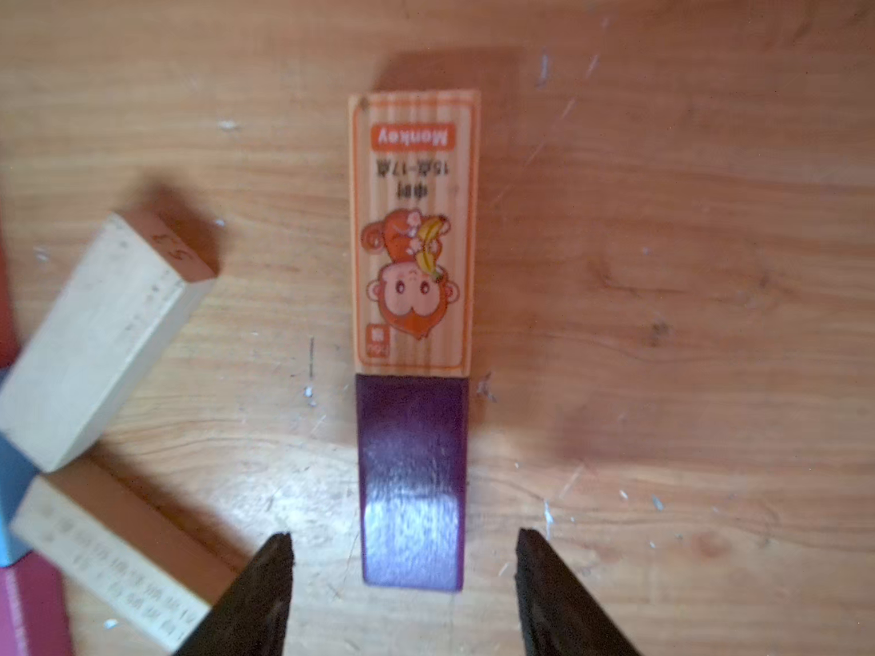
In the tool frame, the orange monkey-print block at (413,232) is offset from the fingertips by 0.1cm right, 6.8cm up and 2.5cm forward.
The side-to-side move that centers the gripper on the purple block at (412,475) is 0.1cm right.
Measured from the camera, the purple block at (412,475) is 9.8cm away.
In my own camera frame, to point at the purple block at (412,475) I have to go up.
